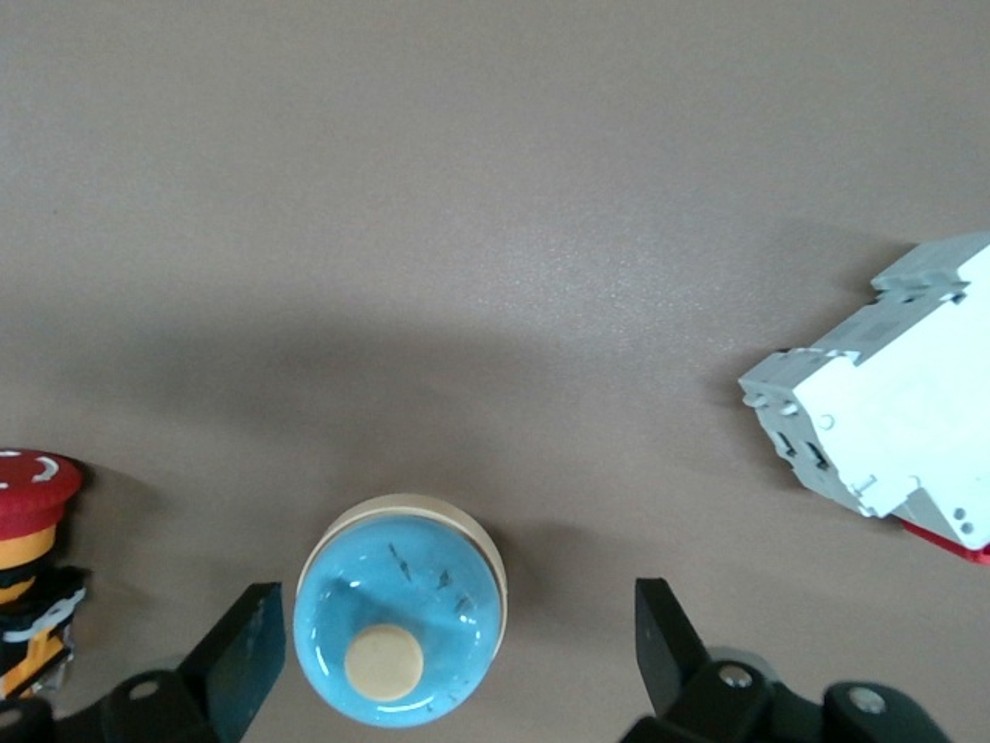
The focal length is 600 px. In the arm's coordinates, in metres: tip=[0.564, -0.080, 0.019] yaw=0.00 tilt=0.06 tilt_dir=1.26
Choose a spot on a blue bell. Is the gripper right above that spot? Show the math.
Blue bell: at (399, 612)
Where the gripper would land: (458, 591)
Gap right in the image ≈ -0.015 m
Gap up in the image ≈ -0.002 m
Image right, in the arm's axes = (cos(yaw), sin(yaw)) = (cos(0.00), sin(0.00)) = (1.000, 0.000)
Image up, in the arm's axes = (-sin(yaw), cos(yaw)) = (0.000, 1.000)
Move = gap right * image right + gap up * image up = -0.015 * (1.000, 0.000) + (-0.002) * (0.000, 1.000) = (-0.015, -0.002) m
Target = tip + move = (0.564, -0.080) + (-0.015, -0.002) = (0.549, -0.082) m
Length of the move = sqrt((-0.015)^2 + (-0.002)^2) = 0.015 m
Lined up (within 0.02 m)? 0.015 < 0.02, so yes
